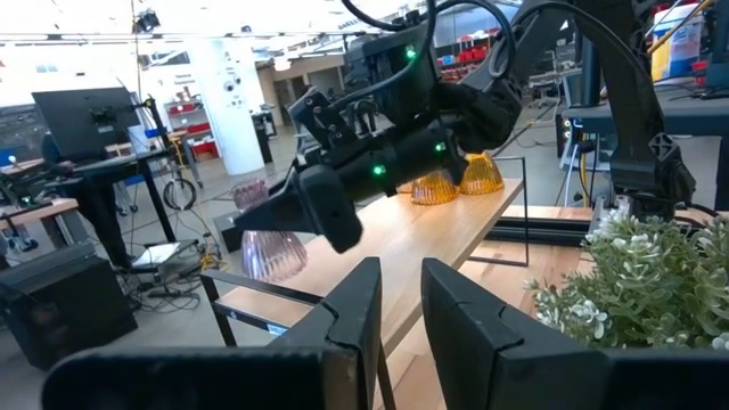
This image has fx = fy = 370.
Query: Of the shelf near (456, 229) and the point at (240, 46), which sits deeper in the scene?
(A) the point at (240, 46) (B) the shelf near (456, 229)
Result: A
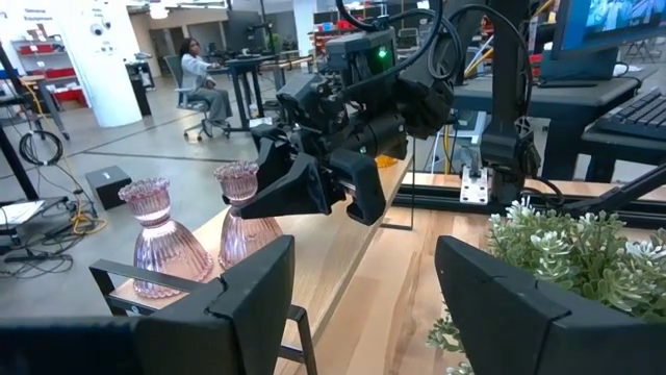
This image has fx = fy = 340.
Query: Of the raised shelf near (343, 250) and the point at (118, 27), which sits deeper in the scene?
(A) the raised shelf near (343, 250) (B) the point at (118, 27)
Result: B
